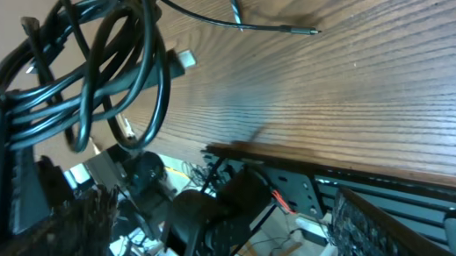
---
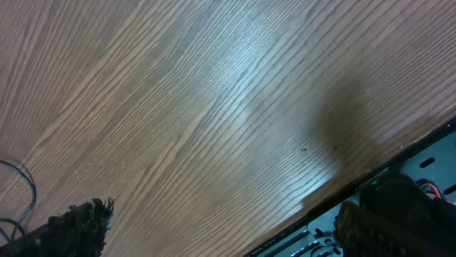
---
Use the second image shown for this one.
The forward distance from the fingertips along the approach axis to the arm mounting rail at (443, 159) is 14.5cm.
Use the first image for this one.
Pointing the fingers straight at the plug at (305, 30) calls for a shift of 7.5cm to the right and 1.5cm up.
